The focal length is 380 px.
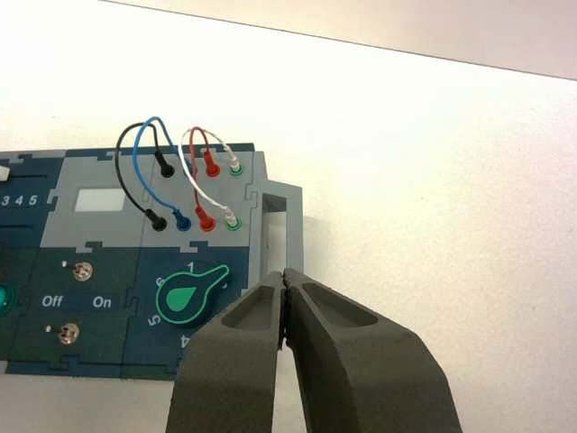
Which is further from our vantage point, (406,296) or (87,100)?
(87,100)

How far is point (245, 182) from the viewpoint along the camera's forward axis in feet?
1.188

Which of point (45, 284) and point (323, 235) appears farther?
point (323, 235)

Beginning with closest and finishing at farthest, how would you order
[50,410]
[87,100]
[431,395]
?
[431,395] → [50,410] → [87,100]

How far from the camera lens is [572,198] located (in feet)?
1.368

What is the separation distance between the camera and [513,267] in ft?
1.264

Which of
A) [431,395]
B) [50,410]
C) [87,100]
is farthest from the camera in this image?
[87,100]

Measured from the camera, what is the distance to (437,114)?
46.6 centimetres

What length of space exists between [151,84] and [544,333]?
525mm

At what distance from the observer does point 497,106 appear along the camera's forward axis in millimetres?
469

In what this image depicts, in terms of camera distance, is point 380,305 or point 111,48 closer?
point 380,305

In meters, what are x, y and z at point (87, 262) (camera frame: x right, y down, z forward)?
(-0.182, 0.042, 0.335)

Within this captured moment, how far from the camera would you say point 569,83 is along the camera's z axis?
48.2 cm

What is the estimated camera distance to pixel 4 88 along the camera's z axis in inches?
20.72

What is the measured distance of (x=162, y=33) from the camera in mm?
549

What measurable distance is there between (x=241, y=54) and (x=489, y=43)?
1.032ft

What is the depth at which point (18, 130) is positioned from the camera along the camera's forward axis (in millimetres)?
495

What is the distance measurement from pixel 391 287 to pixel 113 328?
25.5 cm

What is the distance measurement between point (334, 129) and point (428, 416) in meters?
0.414

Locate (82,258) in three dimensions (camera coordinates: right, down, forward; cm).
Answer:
(-18.8, 3.8, 33.7)

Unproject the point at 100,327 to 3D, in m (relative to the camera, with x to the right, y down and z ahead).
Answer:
(-0.158, 0.094, 0.311)

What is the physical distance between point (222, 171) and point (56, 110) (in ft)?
1.006

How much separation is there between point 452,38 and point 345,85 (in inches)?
5.75
